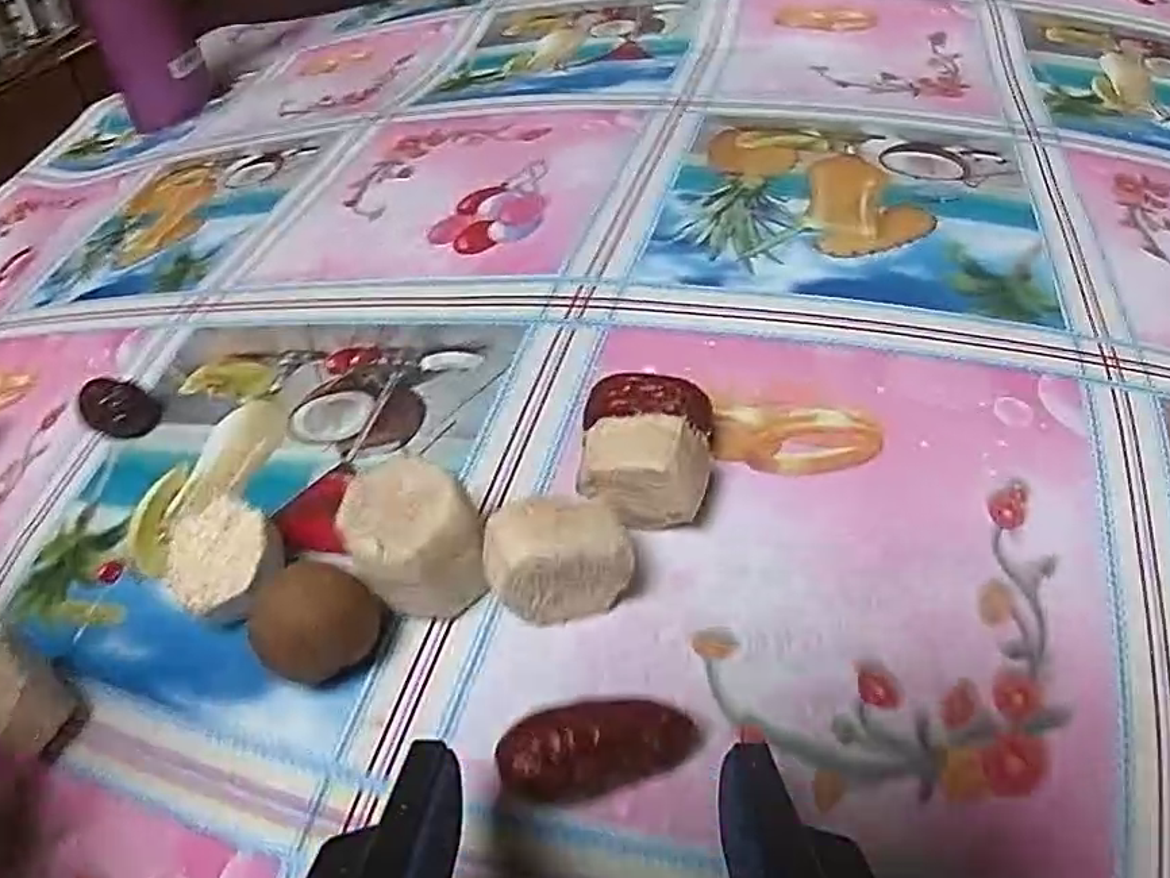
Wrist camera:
With columns numbered from the left edge, is the column shift that would bring the round brown fruit @ <316, 630> to the centre negative or positive? Answer: positive
In this frame rotated by 180 degrees, is the dark red date to the right or left of the round brown fruit @ <316, 630>? Answer: left
